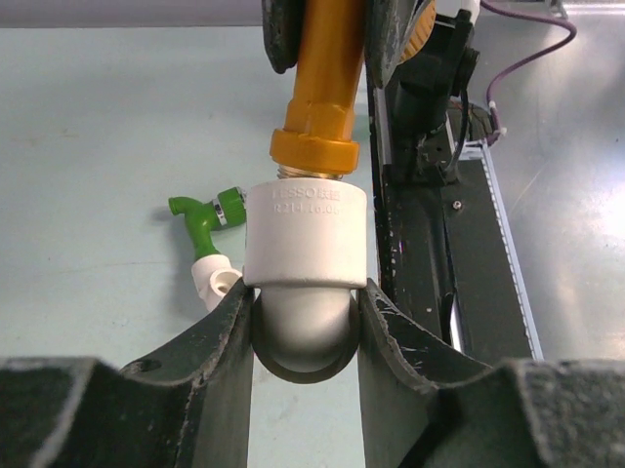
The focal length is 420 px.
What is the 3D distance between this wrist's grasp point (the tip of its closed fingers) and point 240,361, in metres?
0.06

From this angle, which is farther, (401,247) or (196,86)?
(196,86)

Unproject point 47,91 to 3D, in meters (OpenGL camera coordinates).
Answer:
(-0.378, 0.204, -0.598)

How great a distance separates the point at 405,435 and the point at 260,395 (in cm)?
32.0

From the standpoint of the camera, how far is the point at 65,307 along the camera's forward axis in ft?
1.36

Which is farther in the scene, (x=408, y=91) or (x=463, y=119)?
(x=463, y=119)

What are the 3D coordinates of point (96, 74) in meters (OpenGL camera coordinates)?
(-0.317, 0.234, -0.615)

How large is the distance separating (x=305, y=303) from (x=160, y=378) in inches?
2.11

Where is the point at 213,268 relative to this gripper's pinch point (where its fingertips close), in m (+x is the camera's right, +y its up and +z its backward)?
(-0.089, -0.014, -0.234)

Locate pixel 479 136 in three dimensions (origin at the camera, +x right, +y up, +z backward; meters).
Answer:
(0.207, 0.121, -0.517)

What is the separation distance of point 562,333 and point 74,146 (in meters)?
0.59

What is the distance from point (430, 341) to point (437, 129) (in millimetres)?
454

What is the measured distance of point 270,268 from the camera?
0.12 metres

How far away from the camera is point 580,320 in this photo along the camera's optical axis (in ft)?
1.27

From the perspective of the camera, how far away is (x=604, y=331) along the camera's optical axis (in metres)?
0.38

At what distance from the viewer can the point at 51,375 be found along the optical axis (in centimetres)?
3.4

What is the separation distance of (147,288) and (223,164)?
175 millimetres

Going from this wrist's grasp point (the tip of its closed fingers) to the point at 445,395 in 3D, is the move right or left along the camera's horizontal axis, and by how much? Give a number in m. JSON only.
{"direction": "right", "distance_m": 0.016}

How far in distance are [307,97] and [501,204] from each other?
0.40 meters

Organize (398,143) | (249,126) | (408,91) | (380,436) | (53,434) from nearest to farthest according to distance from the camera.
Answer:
1. (53,434)
2. (380,436)
3. (408,91)
4. (398,143)
5. (249,126)

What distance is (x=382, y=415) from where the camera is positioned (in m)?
0.09

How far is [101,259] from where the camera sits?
1.451ft

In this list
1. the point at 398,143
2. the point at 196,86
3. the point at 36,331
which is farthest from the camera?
the point at 196,86

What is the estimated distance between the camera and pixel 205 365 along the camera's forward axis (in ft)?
0.24

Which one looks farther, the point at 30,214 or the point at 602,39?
the point at 602,39

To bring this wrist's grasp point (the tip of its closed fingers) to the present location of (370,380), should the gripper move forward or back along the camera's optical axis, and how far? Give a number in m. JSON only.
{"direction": "back", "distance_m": 0.042}

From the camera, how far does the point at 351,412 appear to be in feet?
1.16
